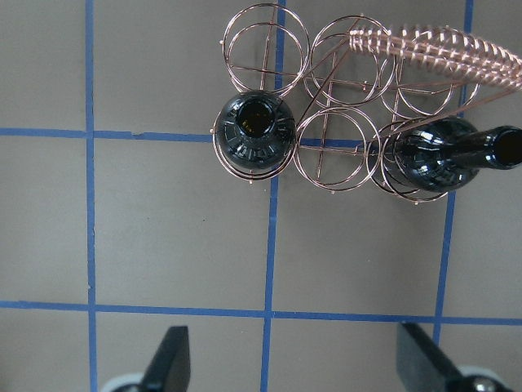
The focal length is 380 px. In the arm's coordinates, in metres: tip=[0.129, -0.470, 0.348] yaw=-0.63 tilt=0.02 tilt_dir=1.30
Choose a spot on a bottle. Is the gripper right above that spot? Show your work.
Bottle: pixel (254, 131)
Going straight down, the gripper lands at: (274, 220)
Gap right in the image: about -0.016 m
Gap up in the image: about 0.095 m
Image right, in the arm's axes = (cos(yaw), sin(yaw)) = (cos(-0.63), sin(-0.63)) = (0.808, -0.589)
Image up, in the arm's axes = (-sin(yaw), cos(yaw)) = (0.589, 0.808)
Move = gap right * image right + gap up * image up = -0.016 * (0.808, -0.589) + 0.095 * (0.589, 0.808) = (0.043, 0.086) m
New position = tip + move = (0.129, -0.470) + (0.043, 0.086) = (0.172, -0.384) m
Length of the move = sqrt(0.043^2 + 0.086^2) = 0.096 m
Lined up (within 0.02 m)? 0.096 >= 0.02, so no
